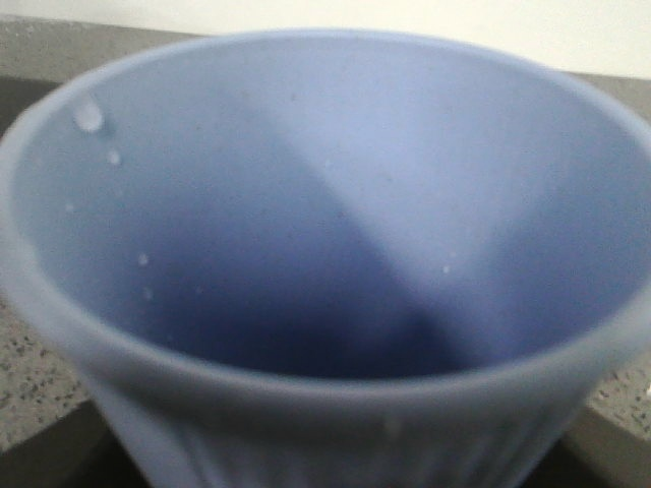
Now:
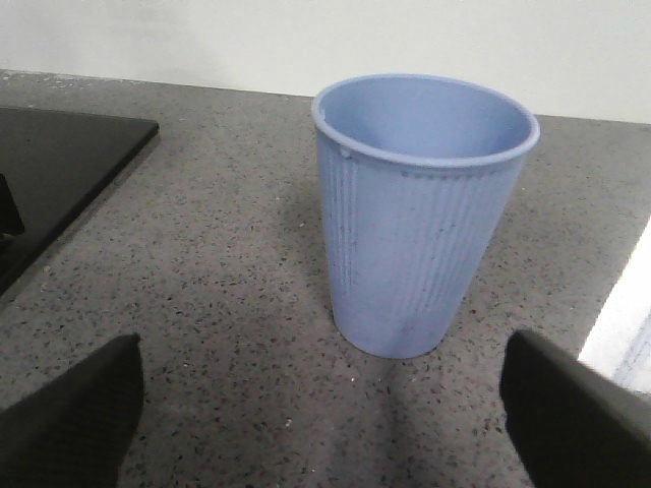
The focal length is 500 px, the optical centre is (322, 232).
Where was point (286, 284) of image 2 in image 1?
hidden
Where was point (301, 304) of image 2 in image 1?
hidden
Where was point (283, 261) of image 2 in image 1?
hidden
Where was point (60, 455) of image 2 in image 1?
on the gripper
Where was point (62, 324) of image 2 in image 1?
out of view
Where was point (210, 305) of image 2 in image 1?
hidden
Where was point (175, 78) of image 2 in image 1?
[136, 18]
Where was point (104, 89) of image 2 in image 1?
[42, 34]
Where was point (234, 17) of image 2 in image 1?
out of view
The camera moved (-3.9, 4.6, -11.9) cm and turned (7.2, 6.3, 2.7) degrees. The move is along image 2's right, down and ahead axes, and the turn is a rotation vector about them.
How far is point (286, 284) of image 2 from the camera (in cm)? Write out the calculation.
In image 1: hidden, so can't triangulate
Estimated depth ≈ 26.2 cm
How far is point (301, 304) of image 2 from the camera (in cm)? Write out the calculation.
In image 1: hidden, so can't triangulate
Estimated depth ≈ 25.0 cm
